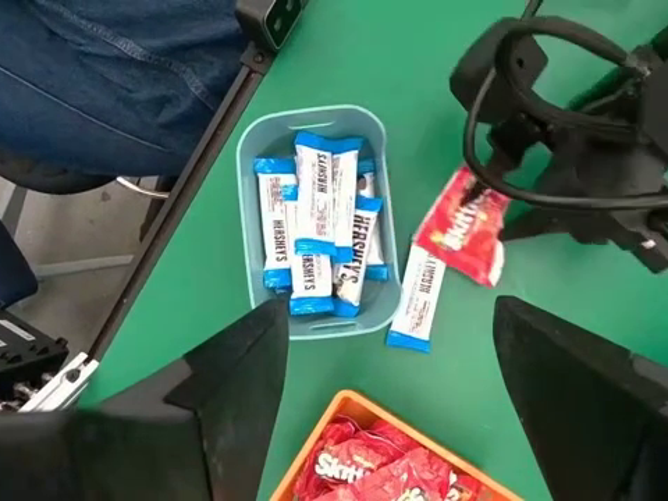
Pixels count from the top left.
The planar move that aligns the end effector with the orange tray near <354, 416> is 0.3cm left and 18.5cm down.
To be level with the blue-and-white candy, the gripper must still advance 22.3cm.
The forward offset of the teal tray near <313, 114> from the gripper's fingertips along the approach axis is 23.2cm.
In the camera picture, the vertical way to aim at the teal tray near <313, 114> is up.
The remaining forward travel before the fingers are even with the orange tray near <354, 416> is 18.4cm.
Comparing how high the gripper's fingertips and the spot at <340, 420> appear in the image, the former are higher.
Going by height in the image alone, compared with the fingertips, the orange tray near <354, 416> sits lower.
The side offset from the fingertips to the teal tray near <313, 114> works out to 3.2cm left.
